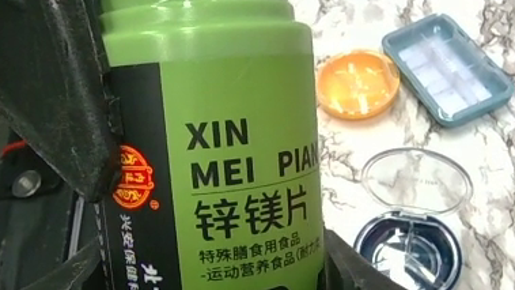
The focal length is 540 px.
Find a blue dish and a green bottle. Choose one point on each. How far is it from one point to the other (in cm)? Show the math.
Blue dish: at (457, 82), depth ≈ 45.6 cm
Green bottle: at (212, 221), depth ≈ 9.8 cm
Gap in the image plane ≈ 20.6 cm
Depth gap = 45.6 - 9.8 = 35.8 cm
Straight-line distance = sqrt(gap in the image plane^2 + depth gap^2) = sqrt(20.6^2 + 35.8^2) = 41.3 cm
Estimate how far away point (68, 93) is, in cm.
9.1
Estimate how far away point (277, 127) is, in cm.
9.8
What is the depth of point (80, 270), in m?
0.112
